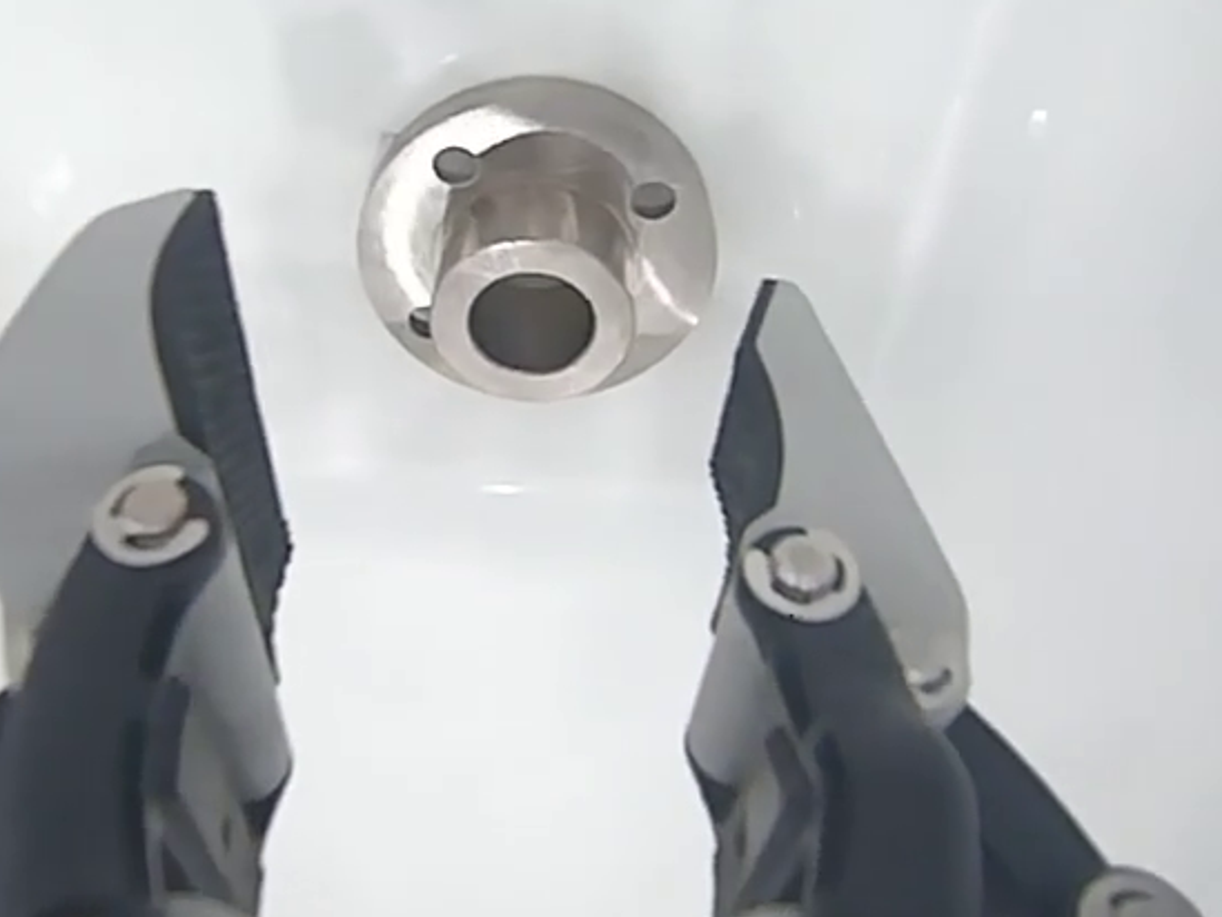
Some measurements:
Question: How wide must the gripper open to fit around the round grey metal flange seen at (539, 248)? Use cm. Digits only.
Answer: 5.5

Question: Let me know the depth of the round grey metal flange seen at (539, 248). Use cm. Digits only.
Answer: 14.6

